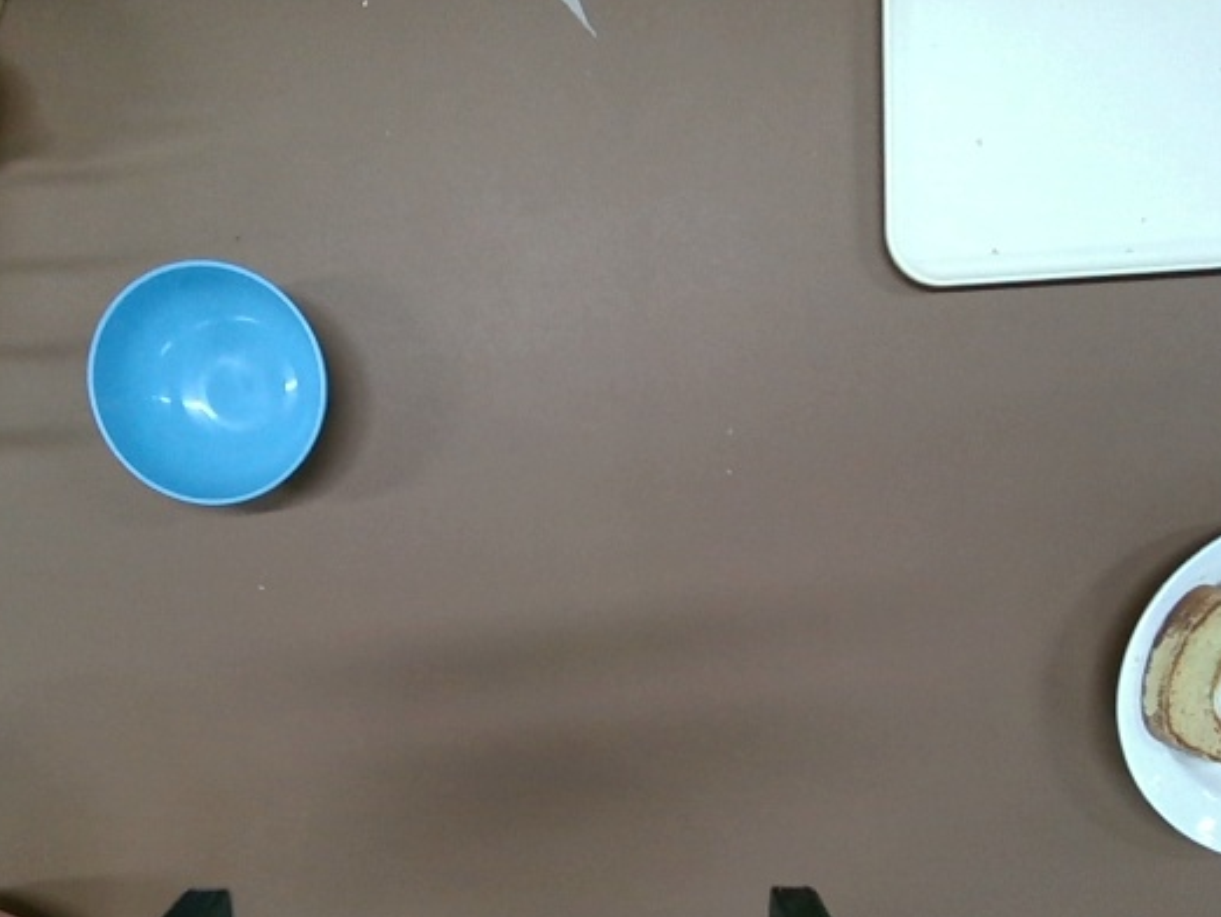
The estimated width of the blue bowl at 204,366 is 13.5 centimetres.
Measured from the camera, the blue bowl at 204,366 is 54.3 centimetres away.
